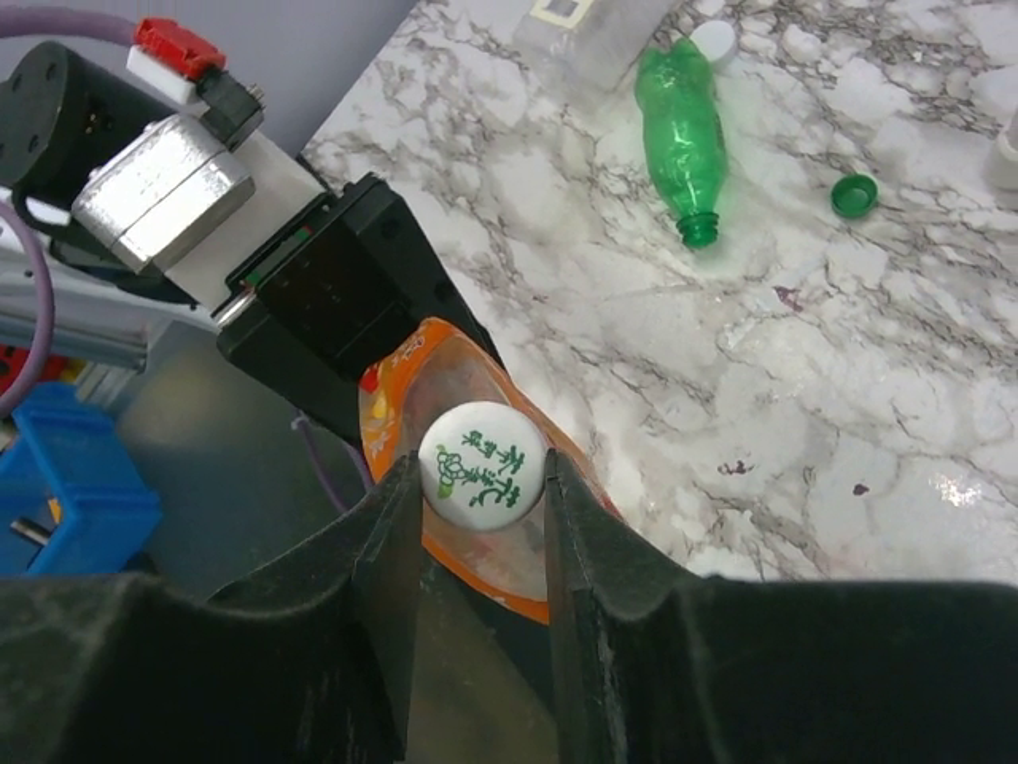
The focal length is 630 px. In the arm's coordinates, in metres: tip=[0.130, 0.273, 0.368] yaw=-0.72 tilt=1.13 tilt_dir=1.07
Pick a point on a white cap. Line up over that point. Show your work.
White cap: pixel (481, 462)
Going straight down, the gripper lands at: (489, 468)
Offset right in the picture ~ 0.006 m
Offset up in the picture ~ 0.000 m
Picture right, in the arm's axes = (cos(yaw), sin(yaw)) = (cos(-0.72), sin(-0.72)) = (0.752, -0.659)
Picture up, in the arm's axes = (-sin(yaw), cos(yaw)) = (0.659, 0.752)
Move = offset right * picture right + offset up * picture up = 0.006 * (0.752, -0.659) + 0.000 * (0.659, 0.752) = (0.005, -0.004) m
Target = tip + move = (0.130, 0.273) + (0.005, -0.004) = (0.135, 0.269) m
Distance to move = sqrt(0.005**2 + (-0.004)**2) = 0.006 m
Lined up to begin with (within 0.02 m)? 0.006 < 0.02, so yes
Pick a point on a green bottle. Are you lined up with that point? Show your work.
Green bottle: pixel (684, 152)
Going straight down, the gripper lands at: (489, 468)
Offset right in the picture ~ 0.006 m
Offset up in the picture ~ 0.255 m
Picture right, in the arm's axes = (cos(yaw), sin(yaw)) = (cos(-0.72), sin(-0.72)) = (0.752, -0.659)
Picture up, in the arm's axes = (-sin(yaw), cos(yaw)) = (0.659, 0.752)
Move = offset right * picture right + offset up * picture up = 0.006 * (0.752, -0.659) + 0.255 * (0.659, 0.752) = (0.173, 0.188) m
Target = tip + move = (0.130, 0.273) + (0.173, 0.188) = (0.303, 0.461) m
Distance to move = sqrt(0.173**2 + 0.188**2) = 0.255 m
Lined up (within 0.02 m)? 0.255 >= 0.02, so no
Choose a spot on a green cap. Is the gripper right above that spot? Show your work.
Green cap: pixel (854, 194)
Going straight down, the gripper lands at: (489, 468)
Offset right in the picture ~ 0.116 m
Offset up in the picture ~ 0.215 m
Picture right, in the arm's axes = (cos(yaw), sin(yaw)) = (cos(-0.72), sin(-0.72)) = (0.752, -0.659)
Picture up, in the arm's axes = (-sin(yaw), cos(yaw)) = (0.659, 0.752)
Move = offset right * picture right + offset up * picture up = 0.116 * (0.752, -0.659) + 0.215 * (0.659, 0.752) = (0.229, 0.085) m
Target = tip + move = (0.130, 0.273) + (0.229, 0.085) = (0.359, 0.358) m
Distance to move = sqrt(0.229**2 + 0.085**2) = 0.244 m
Lined up (within 0.02 m)? 0.244 >= 0.02, so no
